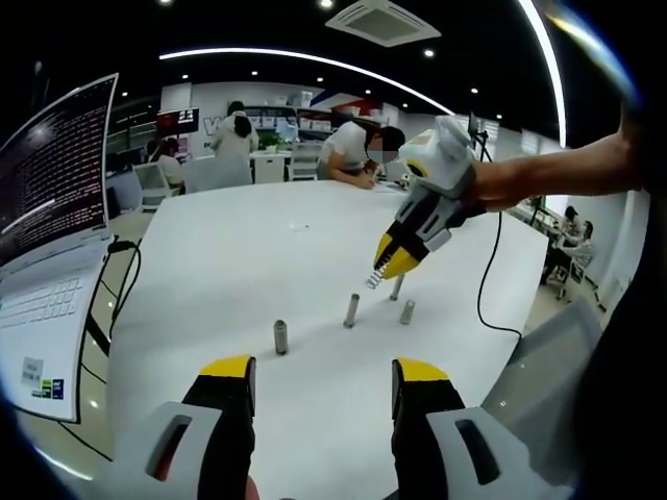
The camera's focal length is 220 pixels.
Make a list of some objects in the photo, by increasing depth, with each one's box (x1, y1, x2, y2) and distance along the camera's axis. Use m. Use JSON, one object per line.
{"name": "metal cylinder", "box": [274, 320, 288, 355], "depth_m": 0.240}
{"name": "metal cylinder", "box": [344, 294, 360, 328], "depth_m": 0.315}
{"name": "metal cylinder", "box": [400, 300, 416, 325], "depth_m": 0.339}
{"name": "white chair", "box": [181, 155, 252, 194], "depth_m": 1.024}
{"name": "white chair", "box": [133, 162, 174, 211], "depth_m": 1.655}
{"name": "white chair", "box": [254, 154, 285, 183], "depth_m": 2.773}
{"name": "white chair", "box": [288, 142, 323, 181], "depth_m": 3.006}

